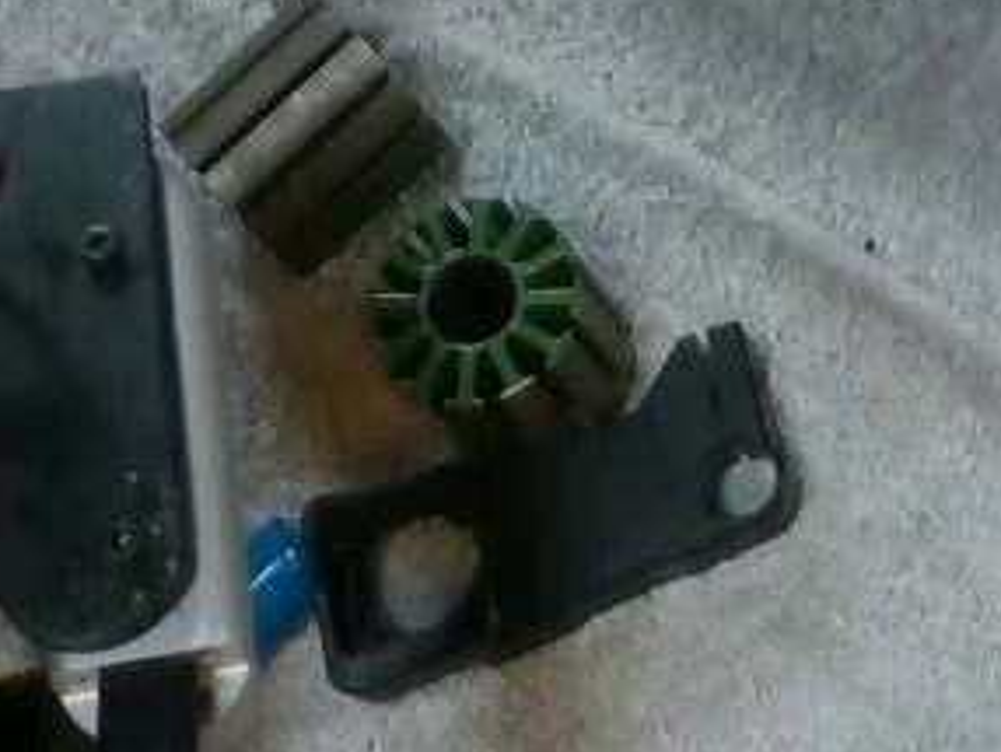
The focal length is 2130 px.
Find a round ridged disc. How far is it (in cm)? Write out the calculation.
Position in the image: (502, 334)
Opposite edges: (421, 227), (567, 427)
Span in pixels = √((567 − 421)² + (427 − 227)²) = 248 px
Real span ≈ 4.5 cm
Depth = focal length × real span ÷ span in pixels = 2130 × 4.5 ÷ 248 = 38.6 cm
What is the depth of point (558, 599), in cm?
39.1
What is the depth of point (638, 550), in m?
0.389
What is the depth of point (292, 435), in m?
0.425
